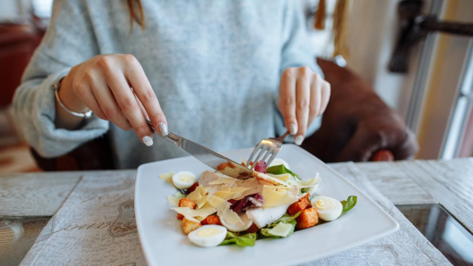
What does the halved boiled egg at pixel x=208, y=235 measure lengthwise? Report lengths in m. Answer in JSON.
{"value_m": 0.034}

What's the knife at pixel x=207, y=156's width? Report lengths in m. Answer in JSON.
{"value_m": 0.017}

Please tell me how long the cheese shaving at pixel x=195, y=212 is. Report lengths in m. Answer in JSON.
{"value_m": 0.044}

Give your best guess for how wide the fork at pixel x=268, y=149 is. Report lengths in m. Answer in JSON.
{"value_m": 0.028}

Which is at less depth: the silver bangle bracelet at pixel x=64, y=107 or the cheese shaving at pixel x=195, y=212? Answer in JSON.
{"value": "cheese shaving"}

